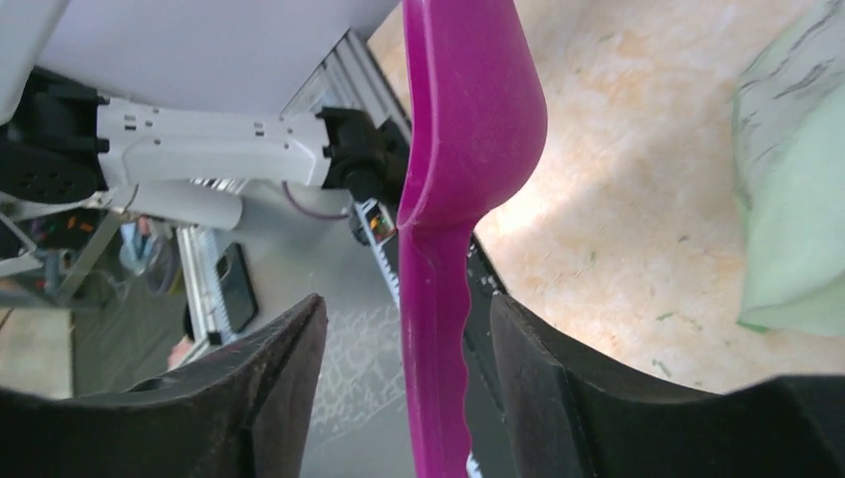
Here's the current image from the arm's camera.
which closer to fingertip, the purple plastic scoop located at (476,92) or the light green printed plastic bag located at (790,90) the purple plastic scoop
